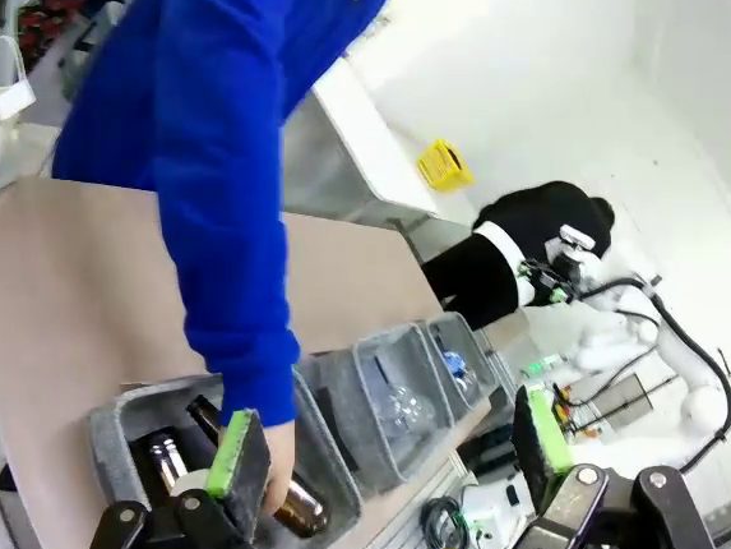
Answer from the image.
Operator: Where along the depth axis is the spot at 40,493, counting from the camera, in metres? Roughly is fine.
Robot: 0.31
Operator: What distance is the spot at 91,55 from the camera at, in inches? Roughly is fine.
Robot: 63
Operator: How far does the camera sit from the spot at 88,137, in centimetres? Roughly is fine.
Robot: 57
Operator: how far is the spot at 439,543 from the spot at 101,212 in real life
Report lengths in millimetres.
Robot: 936
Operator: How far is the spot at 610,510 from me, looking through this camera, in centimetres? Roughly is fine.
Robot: 8
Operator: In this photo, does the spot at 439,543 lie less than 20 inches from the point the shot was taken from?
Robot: No.
